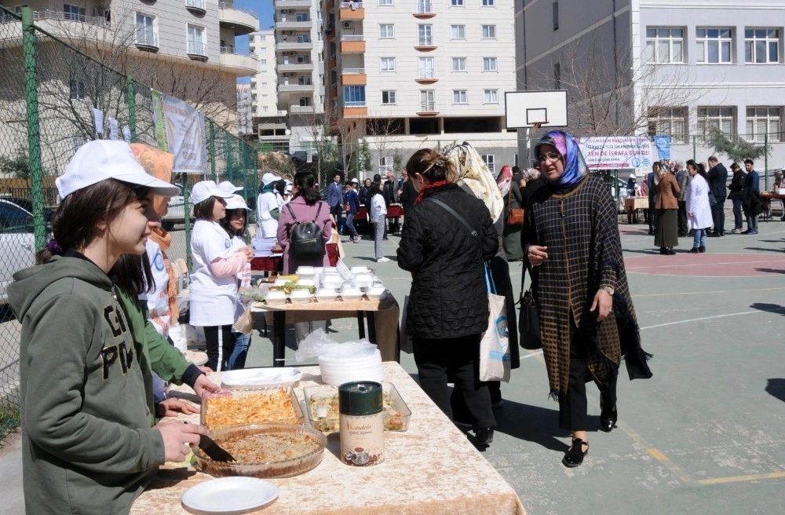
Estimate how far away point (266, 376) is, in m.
3.297
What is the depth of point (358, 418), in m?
2.332
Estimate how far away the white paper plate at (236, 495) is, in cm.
211.1
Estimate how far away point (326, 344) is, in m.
3.420
